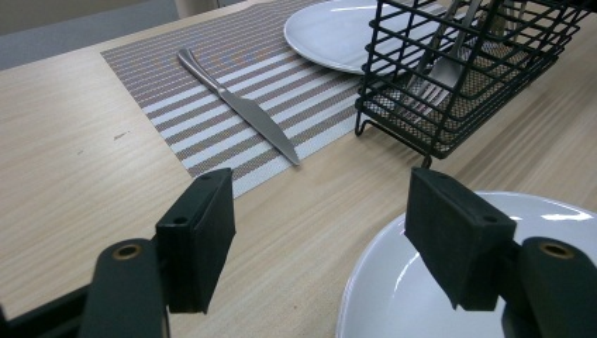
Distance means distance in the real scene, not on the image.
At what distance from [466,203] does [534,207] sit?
0.487 feet

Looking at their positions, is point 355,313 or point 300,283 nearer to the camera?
point 355,313

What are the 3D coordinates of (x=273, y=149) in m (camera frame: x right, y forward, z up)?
(-0.020, 0.251, 0.016)

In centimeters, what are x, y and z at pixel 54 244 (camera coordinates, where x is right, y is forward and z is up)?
(-15.8, 19.5, -4.8)

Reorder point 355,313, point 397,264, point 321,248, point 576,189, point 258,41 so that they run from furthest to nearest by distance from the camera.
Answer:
1. point 258,41
2. point 576,189
3. point 321,248
4. point 397,264
5. point 355,313

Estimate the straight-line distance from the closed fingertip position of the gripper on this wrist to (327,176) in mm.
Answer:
119

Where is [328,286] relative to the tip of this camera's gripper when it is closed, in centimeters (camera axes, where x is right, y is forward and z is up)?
(0.8, 6.2, -6.0)

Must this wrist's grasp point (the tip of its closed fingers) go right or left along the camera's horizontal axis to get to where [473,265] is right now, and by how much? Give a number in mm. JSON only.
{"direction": "right", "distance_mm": 31}

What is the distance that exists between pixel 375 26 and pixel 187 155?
16.9cm

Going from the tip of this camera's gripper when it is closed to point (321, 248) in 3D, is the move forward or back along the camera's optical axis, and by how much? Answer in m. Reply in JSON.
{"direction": "forward", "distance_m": 0.078}

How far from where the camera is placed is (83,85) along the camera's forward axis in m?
0.323

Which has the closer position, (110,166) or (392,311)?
(392,311)

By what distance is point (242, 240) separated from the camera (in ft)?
0.644

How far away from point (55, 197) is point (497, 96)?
1.130 feet

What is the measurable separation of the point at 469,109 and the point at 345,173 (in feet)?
0.485

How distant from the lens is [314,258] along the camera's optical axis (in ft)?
0.615

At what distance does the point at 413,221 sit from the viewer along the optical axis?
0.098 metres

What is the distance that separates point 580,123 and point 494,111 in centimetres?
10.5

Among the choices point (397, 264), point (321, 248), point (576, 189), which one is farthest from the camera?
point (576, 189)

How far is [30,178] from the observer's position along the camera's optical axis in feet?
0.770

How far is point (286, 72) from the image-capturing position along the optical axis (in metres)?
0.331

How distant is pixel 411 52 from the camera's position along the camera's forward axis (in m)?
0.320

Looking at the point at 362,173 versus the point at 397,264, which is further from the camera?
the point at 362,173

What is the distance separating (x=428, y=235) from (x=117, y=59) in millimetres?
399

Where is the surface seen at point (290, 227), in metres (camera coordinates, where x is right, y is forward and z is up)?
(-0.005, 0.202, -0.038)

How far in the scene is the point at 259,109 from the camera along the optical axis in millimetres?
281

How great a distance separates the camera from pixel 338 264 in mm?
184
